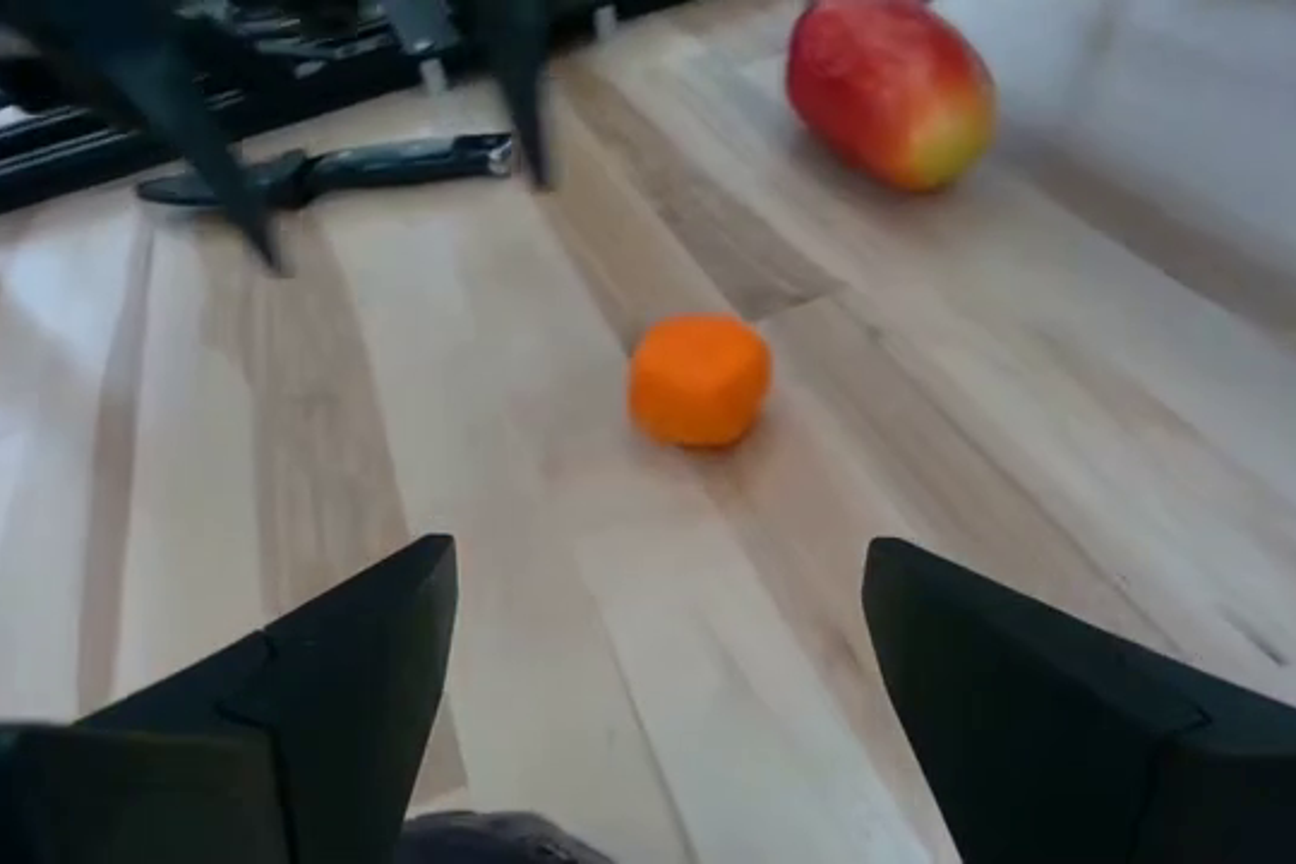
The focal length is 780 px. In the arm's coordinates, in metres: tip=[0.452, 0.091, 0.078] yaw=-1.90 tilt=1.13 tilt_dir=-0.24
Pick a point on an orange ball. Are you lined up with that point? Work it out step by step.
Orange ball: pixel (699, 380)
Spot straight below the gripper: (712, 796)
Gap right in the image: about 0.008 m
Gap up in the image: about 0.099 m
Image right, in the arm's axes = (cos(yaw), sin(yaw)) = (cos(-1.90), sin(-1.90)) = (-0.323, -0.946)
Image up, in the arm's axes = (-sin(yaw), cos(yaw)) = (0.946, -0.323)
Move = gap right * image right + gap up * image up = 0.008 * (-0.323, -0.946) + 0.099 * (0.946, -0.323) = (0.091, -0.040) m
New position = tip + move = (0.452, 0.091) + (0.091, -0.040) = (0.543, 0.051) m
Length of the move = sqrt(0.091^2 + (-0.040)^2) = 0.099 m
Lined up (within 0.02 m)? 0.099 >= 0.02, so no
